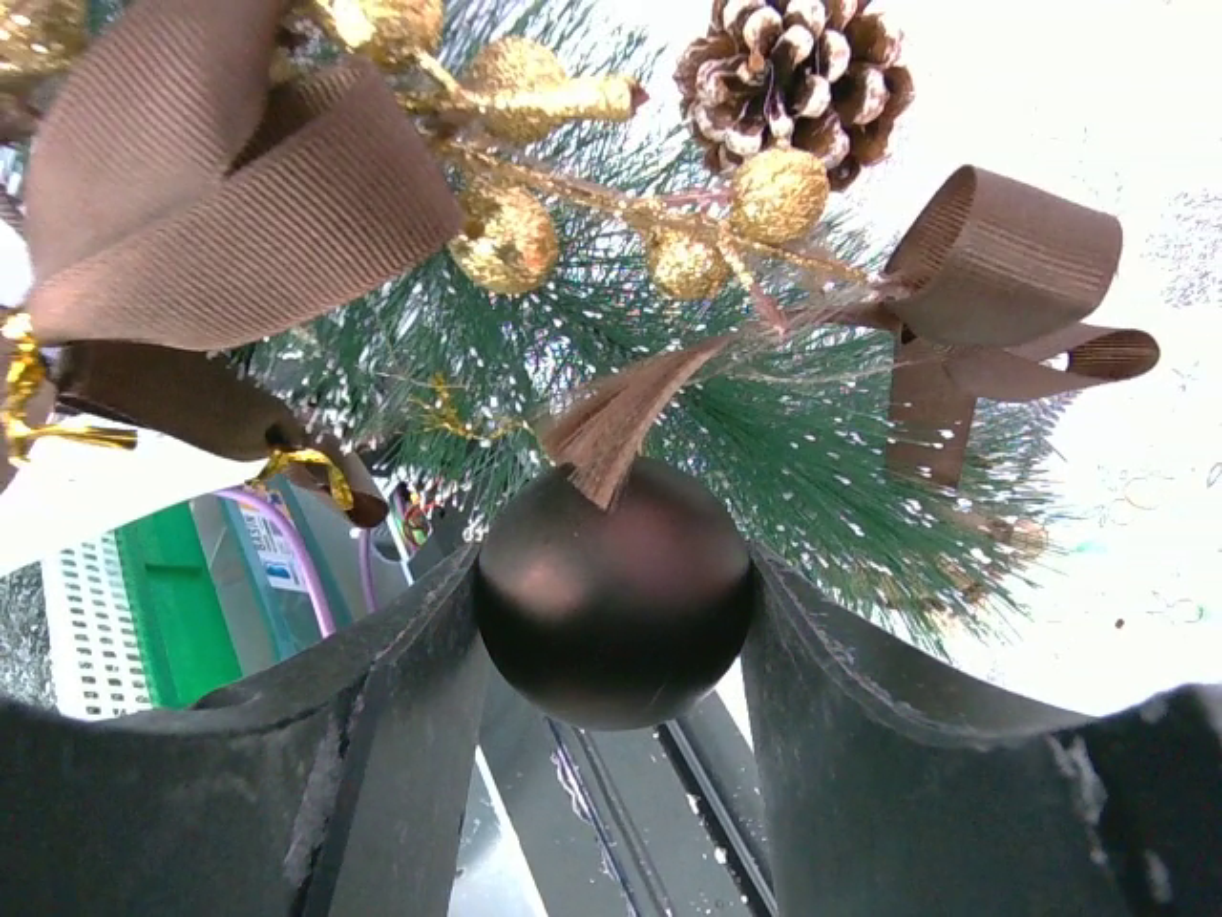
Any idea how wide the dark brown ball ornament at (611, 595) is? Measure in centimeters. Approximately 4.7 centimeters.
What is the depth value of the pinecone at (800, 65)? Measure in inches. Somewhere near 4.4 inches.
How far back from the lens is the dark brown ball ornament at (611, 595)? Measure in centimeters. Approximately 11.8 centimeters.
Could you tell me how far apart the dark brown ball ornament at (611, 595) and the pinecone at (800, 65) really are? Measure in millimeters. I get 86 millimeters.
